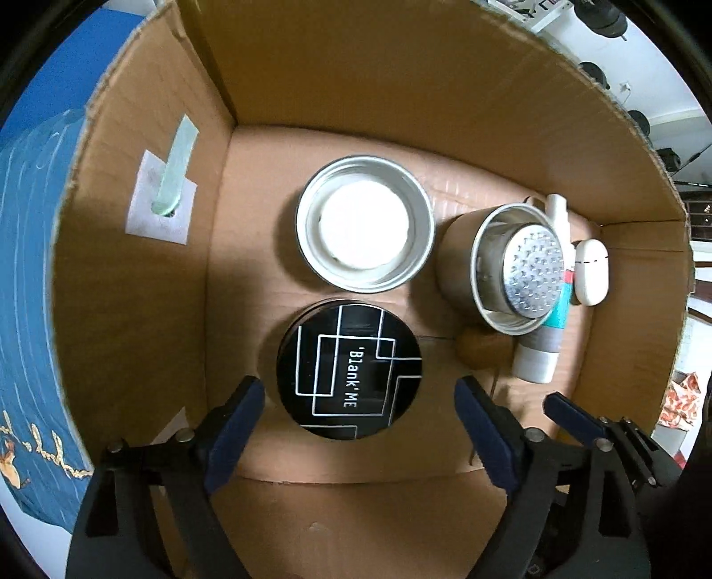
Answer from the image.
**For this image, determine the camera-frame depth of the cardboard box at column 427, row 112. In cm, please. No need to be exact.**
About 10 cm.

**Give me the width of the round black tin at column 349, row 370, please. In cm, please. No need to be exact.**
About 7 cm.

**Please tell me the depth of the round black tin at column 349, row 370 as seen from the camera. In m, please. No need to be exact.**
About 0.12 m.

